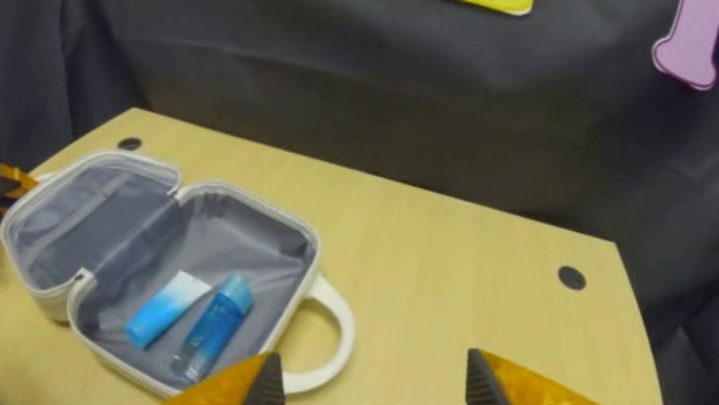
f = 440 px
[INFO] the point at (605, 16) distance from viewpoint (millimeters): 574
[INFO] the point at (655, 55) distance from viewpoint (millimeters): 580
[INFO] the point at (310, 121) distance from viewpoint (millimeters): 817
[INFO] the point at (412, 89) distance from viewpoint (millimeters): 743
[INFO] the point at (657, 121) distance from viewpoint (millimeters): 646
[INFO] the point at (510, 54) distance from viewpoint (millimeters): 662
